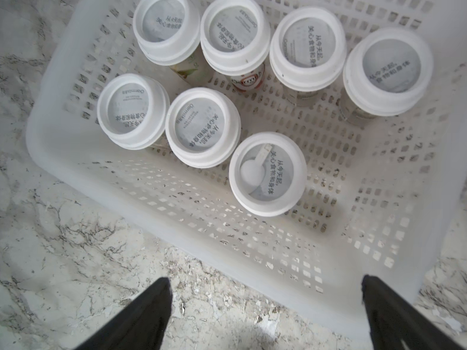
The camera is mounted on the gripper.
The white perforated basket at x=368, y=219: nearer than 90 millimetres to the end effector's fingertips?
no

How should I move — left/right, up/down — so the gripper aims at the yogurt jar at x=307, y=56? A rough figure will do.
39 millimetres to the right, 98 millimetres up

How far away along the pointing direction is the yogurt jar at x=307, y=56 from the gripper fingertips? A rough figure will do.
around 144 millimetres

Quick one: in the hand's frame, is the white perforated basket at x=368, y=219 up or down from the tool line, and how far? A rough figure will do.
33 millimetres down

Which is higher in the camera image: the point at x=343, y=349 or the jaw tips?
the jaw tips

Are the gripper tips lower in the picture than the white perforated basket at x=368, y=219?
yes

